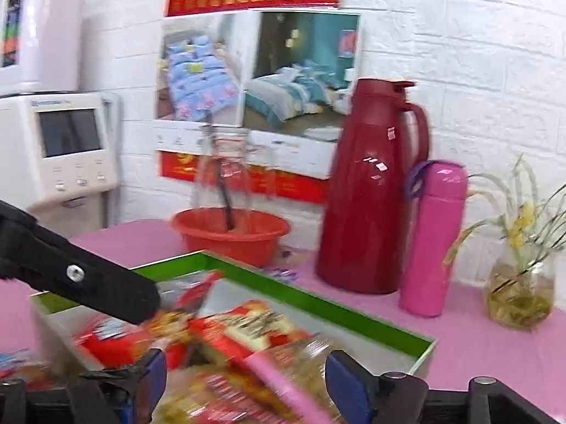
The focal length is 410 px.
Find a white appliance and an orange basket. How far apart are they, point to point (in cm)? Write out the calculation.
White appliance: at (40, 152), depth ~ 70.1 cm
Orange basket: at (213, 237), depth ~ 56.6 cm
Gap in the image plane ~ 39.5 cm
Depth gap = 70.1 - 56.6 = 13.5 cm
Straight-line distance = sqrt(gap in the image plane**2 + depth gap**2) = sqrt(39.5**2 + 13.5**2) = 41.7 cm
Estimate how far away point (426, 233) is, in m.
0.473
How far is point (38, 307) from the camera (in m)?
0.309
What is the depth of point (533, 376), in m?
0.357
